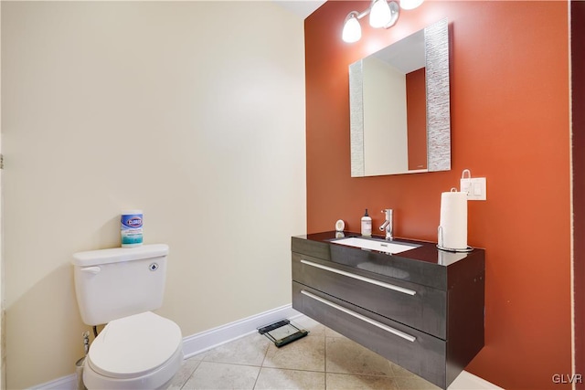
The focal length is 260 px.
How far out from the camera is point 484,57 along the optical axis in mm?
1353

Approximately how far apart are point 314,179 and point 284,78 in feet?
3.07

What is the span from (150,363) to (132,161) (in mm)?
1116

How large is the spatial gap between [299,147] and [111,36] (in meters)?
1.51

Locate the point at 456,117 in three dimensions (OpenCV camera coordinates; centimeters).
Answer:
(92, -44, 147)

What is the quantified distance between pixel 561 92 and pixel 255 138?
1.75 meters

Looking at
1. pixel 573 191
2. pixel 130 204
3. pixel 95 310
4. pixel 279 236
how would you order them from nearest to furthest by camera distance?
pixel 573 191, pixel 95 310, pixel 130 204, pixel 279 236

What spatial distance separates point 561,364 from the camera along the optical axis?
113cm

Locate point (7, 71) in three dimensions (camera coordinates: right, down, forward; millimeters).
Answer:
(-1382, -599, 1267)

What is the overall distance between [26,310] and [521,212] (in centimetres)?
248

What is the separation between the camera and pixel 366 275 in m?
1.37

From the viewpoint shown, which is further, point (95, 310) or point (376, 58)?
point (376, 58)

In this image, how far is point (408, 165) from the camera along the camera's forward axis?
1.67 m

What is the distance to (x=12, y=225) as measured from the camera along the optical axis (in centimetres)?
128

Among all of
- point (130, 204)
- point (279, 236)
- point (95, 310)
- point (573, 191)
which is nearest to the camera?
point (573, 191)

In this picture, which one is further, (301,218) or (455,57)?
(301,218)

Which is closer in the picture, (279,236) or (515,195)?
(515,195)

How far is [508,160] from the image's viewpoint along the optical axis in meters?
1.28

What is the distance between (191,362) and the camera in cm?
171

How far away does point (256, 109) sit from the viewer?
82.8 inches

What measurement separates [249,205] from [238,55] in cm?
117

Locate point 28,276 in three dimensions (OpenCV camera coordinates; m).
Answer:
(-1.33, 0.41, 1.32)

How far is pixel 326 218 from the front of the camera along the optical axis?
7.52 ft
